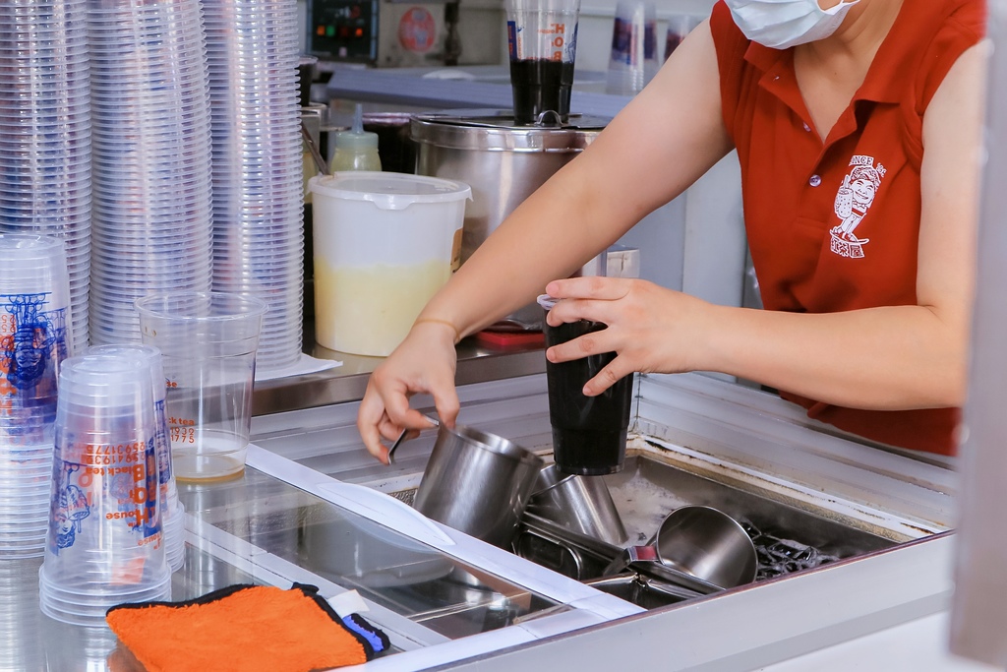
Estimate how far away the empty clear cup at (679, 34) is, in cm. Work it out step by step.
Edges: (701, 17), (663, 59)
Physical size ≈ 9.4 cm
Apparent size = sqrt((701 - 663)^2 + (59 - 17)^2) = 57 px
Focal length ≈ 2310 px
Depth = focal length * physical size / apparent size = 2310 * 9.4 / 57 = 380.9 cm
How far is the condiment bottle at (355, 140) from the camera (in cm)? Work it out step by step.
Edges: (358, 103), (358, 171)
Physical size ≈ 7.5 cm
Apparent size = 171 - 103 = 68 px
Depth = focal length * physical size / apparent size = 2310 * 7.5 / 68 = 254.8 cm
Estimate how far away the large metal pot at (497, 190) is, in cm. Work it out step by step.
Edges: (508, 109), (508, 329)
Physical size ≈ 23.0 cm
Apparent size = 329 - 109 = 220 px
Depth = focal length * physical size / apparent size = 2310 * 23.0 / 220 = 241.5 cm
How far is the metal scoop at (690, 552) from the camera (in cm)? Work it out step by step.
Edges: (614, 558), (757, 574)
Physical size ≈ 12.6 cm
Apparent size = sqrt((757 - 614)^2 + (574 - 558)^2) = 144 px
Depth = focal length * physical size / apparent size = 2310 * 12.6 / 144 = 202.1 cm
